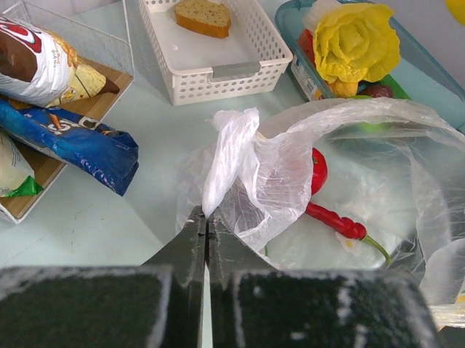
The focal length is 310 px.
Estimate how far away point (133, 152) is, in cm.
40.7
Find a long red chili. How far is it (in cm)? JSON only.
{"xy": [349, 228], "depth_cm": 43.0}
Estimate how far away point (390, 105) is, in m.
0.33
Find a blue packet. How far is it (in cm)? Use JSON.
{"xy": [67, 135], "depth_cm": 35.2}
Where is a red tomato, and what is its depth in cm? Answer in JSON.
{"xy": [320, 166], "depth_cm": 43.3}
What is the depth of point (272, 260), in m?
0.42
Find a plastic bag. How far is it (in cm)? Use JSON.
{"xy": [426, 191], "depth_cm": 35.9}
